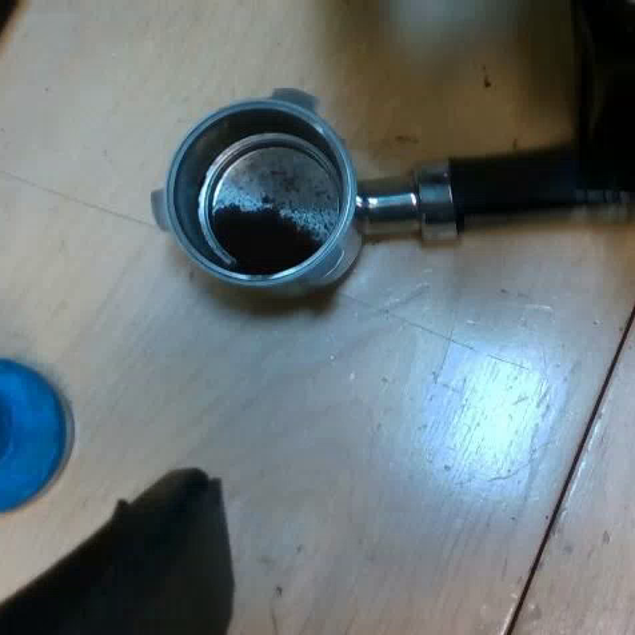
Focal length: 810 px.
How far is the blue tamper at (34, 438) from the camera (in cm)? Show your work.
True size ≈ 4.2 cm
Edge pixels: (34, 367), (34, 498)
Size in the image = 498 - 367 = 131 px
Distance = focal length × true size / size in the image = 810 × 4.2 / 131 = 26.0 cm
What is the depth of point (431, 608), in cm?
26.3
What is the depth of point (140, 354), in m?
0.278
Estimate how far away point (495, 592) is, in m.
0.264
